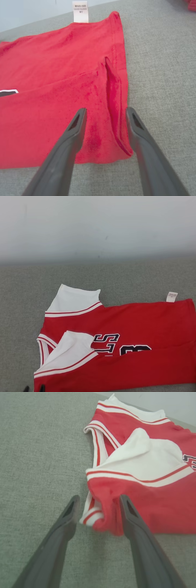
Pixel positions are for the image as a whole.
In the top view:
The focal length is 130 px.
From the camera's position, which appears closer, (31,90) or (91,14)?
(31,90)

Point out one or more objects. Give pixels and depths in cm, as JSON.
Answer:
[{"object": "garment", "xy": [31, 109], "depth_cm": 16.9}]

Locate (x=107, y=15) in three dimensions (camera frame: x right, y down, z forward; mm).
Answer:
(20, -166, 280)

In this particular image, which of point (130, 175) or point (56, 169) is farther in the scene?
point (130, 175)

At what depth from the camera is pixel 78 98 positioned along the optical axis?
15.8 cm

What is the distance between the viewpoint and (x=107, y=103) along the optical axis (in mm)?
137

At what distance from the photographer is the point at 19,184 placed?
5.03 inches

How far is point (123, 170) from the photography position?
11.1cm

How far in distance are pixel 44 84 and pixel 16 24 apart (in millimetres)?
544

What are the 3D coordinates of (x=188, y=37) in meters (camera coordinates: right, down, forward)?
(0.130, -0.086, 0.185)

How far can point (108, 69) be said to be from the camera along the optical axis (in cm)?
16.2

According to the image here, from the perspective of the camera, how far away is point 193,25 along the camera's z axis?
0.200 metres

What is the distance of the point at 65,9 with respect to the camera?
0.534 meters

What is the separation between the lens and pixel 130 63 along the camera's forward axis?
179 millimetres

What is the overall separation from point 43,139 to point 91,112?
0.058 meters

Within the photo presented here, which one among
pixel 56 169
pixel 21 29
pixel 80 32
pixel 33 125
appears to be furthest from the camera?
pixel 21 29

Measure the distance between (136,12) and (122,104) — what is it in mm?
219

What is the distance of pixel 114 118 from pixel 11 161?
11.9 centimetres
